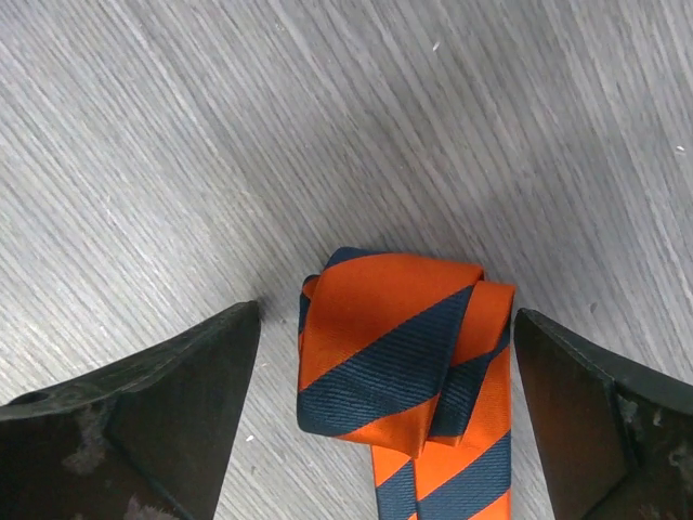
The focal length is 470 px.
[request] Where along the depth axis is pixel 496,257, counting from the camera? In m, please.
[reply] Approximately 0.144 m.
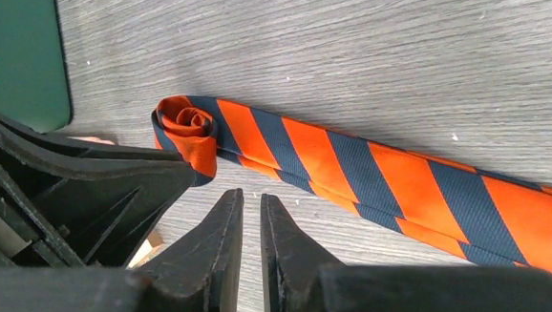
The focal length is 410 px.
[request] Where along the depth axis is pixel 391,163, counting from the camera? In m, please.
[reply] Approximately 0.212 m.
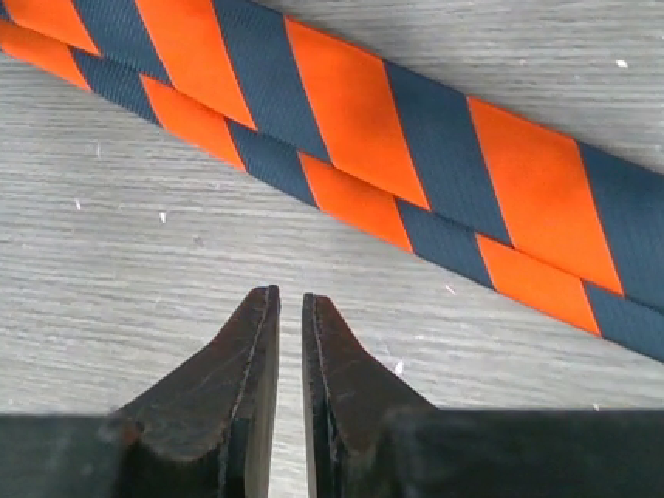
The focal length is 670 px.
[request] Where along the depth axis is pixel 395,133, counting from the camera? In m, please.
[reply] Approximately 0.190 m.
